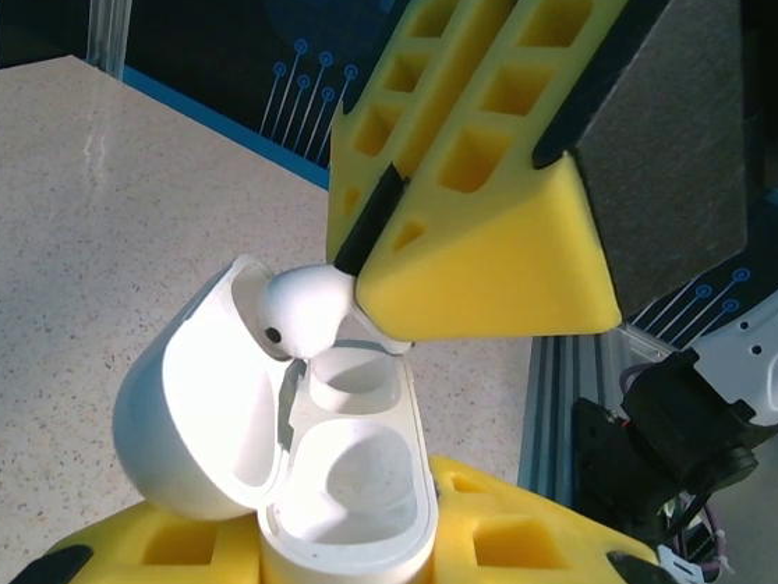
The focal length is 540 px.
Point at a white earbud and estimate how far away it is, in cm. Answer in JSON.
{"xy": [306, 300], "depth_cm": 8.7}
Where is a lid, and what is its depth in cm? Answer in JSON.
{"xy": [216, 393], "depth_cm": 6.4}
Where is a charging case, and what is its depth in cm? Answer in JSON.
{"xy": [232, 428], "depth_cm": 6.3}
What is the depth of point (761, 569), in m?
0.475
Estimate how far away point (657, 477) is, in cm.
41.6
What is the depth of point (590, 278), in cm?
7.6
